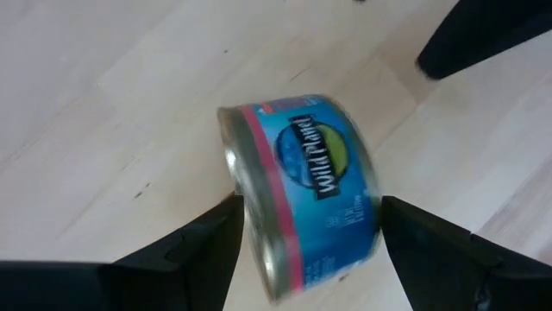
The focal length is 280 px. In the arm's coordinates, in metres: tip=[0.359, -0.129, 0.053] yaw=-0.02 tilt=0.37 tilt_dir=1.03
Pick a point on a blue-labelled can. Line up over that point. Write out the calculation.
Blue-labelled can: pixel (297, 159)
Where the gripper would land: (304, 206)
Error right in the picture ≈ -0.009 m
Error up in the picture ≈ 0.020 m
Picture right, in the arm's axes = (cos(yaw), sin(yaw)) = (cos(-0.02), sin(-0.02)) = (1.000, -0.020)
Picture up, in the arm's axes = (-sin(yaw), cos(yaw)) = (0.020, 1.000)
Move = error right × picture right + error up × picture up = -0.009 × (1.000, -0.020) + 0.020 × (0.020, 1.000) = (-0.009, 0.020) m
Goal = tip + move = (0.359, -0.129) + (-0.009, 0.020) = (0.350, -0.109) m
Distance to move = √((-0.009)² + 0.020²) = 0.022 m
Already lined up (within 0.02 m)? 0.022 ≥ 0.02, so no
